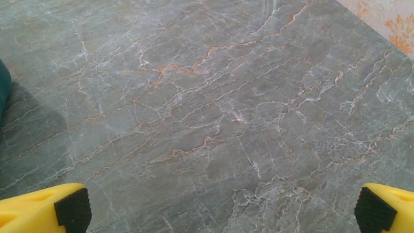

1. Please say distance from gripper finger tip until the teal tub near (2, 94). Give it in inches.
7.9 inches
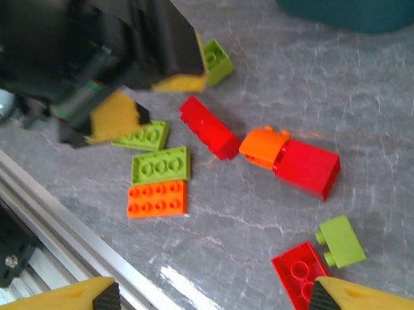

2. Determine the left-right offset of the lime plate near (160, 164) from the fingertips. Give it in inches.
2.1 inches to the left
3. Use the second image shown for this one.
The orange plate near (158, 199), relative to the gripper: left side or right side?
left
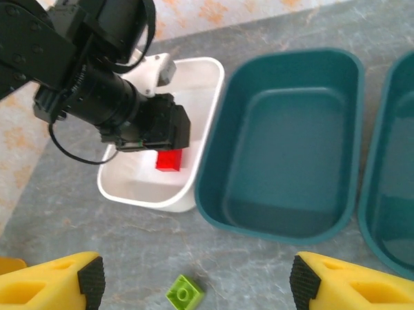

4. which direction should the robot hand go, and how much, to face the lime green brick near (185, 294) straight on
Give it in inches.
0.5 inches to the left, 8.0 inches down
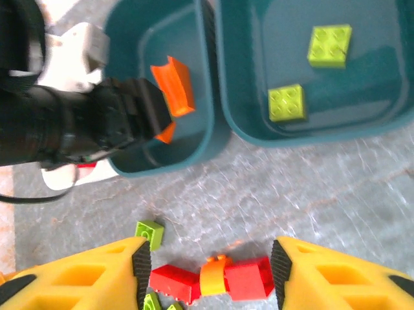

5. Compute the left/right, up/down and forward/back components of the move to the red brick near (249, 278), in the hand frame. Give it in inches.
1.5 inches to the right, 5.7 inches down, 3.9 inches forward
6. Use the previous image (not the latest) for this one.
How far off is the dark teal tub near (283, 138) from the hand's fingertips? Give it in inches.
12.1 inches
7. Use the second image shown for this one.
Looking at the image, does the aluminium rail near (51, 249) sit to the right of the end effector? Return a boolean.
false
